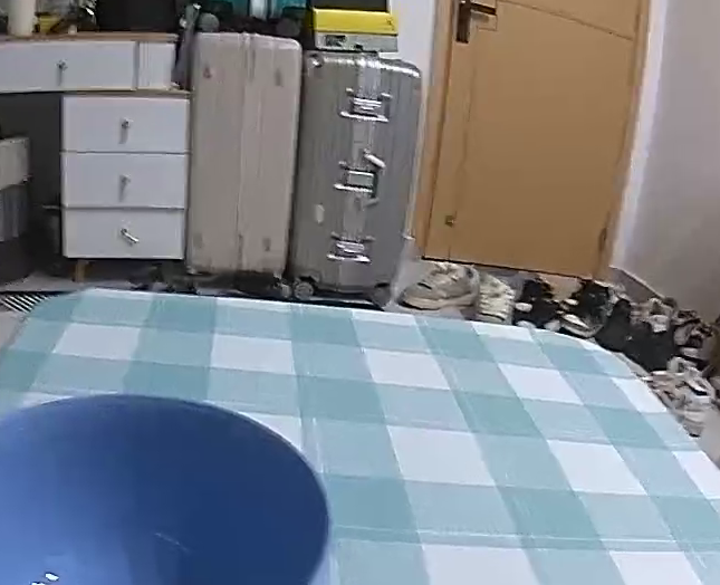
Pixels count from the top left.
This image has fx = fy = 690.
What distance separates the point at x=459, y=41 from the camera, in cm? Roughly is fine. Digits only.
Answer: 244
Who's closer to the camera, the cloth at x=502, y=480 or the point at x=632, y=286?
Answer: cloth at x=502, y=480
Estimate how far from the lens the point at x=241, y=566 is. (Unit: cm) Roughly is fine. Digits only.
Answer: 29
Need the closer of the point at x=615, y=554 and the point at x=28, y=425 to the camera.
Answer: point at x=28, y=425
